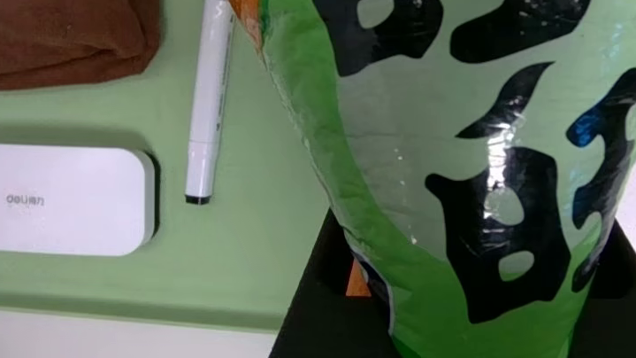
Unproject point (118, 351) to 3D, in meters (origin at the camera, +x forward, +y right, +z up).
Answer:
(0.378, -0.119, -0.104)

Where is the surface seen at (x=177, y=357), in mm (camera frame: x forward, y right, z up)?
(368, -82, -106)

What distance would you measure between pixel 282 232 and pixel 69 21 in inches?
6.07

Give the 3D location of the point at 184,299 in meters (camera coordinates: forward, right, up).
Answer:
(0.361, -0.077, -0.071)

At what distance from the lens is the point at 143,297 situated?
14.48 inches

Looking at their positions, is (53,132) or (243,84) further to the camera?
(53,132)

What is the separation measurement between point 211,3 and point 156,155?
0.095 meters

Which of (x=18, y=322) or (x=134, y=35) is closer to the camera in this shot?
(x=134, y=35)

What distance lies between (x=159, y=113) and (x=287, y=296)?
0.130m

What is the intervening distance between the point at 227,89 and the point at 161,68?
0.042 metres

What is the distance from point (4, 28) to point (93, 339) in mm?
190

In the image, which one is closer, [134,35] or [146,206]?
[134,35]

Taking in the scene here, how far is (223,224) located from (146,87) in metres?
0.092

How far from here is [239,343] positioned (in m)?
0.357

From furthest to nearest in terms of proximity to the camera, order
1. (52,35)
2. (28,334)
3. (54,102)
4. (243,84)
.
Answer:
(28,334), (54,102), (243,84), (52,35)

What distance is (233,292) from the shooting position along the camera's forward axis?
0.353 meters

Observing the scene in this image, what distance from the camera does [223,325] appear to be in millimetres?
356

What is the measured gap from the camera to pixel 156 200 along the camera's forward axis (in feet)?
1.178

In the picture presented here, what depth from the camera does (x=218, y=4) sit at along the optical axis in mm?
329

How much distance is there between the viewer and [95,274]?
374 mm

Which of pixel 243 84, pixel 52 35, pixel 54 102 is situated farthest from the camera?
pixel 54 102

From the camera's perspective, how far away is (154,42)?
32.6cm

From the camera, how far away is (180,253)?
35.9 centimetres
